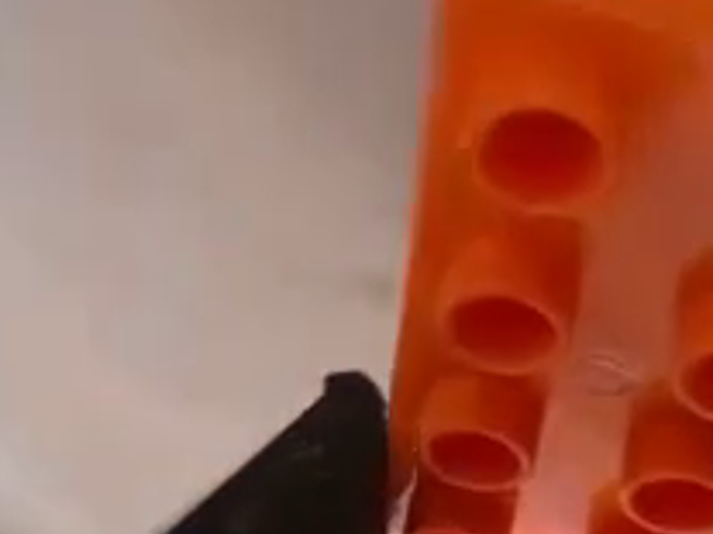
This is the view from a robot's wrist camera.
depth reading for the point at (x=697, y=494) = 3.3 inches
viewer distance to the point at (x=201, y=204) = 5.7 inches
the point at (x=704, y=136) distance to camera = 2.4 inches
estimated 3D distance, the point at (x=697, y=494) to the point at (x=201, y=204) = 3.1 inches
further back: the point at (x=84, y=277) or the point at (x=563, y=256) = the point at (x=84, y=277)
